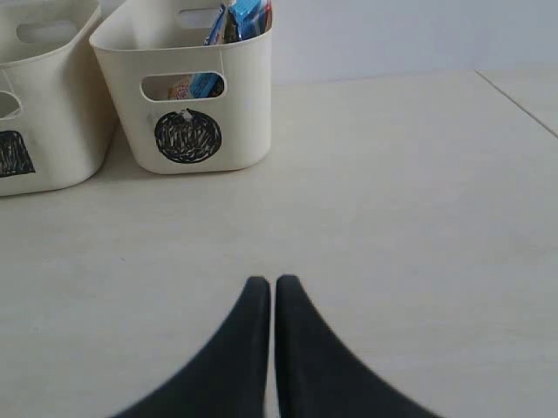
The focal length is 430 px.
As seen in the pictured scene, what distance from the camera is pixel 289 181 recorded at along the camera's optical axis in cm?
46.3

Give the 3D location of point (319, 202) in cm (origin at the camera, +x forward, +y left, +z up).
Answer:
(42.9, -4.3, -1.2)

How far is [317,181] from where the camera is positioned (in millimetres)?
460

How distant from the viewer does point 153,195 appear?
45.4cm

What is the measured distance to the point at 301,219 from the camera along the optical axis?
1.350ft

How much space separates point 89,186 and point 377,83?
43.6 cm

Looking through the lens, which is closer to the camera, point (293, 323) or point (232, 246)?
point (293, 323)

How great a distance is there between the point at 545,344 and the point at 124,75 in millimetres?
403

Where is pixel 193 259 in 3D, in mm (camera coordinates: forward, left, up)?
(376, 73, -60)

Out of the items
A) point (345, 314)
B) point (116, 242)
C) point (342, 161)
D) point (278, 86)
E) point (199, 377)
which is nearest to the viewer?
point (199, 377)

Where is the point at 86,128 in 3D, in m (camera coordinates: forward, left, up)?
(0.473, 0.208, 0.068)

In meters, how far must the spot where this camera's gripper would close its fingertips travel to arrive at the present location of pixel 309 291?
0.226

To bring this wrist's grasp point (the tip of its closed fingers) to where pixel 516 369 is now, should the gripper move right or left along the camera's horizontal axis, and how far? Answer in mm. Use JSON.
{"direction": "right", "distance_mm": 154}

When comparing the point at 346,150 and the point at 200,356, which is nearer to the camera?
the point at 200,356

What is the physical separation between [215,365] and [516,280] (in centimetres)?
33.0

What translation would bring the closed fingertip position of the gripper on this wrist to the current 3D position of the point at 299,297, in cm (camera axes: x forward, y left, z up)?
(-1.9, -0.6, 0.7)

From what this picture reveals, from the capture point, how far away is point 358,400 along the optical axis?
63mm

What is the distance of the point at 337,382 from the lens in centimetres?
6.9

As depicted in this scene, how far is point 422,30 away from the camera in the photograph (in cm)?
62.9

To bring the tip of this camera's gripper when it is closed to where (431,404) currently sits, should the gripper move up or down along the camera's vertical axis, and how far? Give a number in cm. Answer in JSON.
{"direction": "down", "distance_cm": 9.8}

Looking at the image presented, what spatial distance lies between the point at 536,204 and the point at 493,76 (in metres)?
0.322

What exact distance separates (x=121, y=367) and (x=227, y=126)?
0.805 ft

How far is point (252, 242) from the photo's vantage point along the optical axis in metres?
0.389

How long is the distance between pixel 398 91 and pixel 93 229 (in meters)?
0.453

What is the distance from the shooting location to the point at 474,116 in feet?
1.830

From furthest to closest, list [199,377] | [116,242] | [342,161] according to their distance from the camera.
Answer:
[342,161] → [116,242] → [199,377]
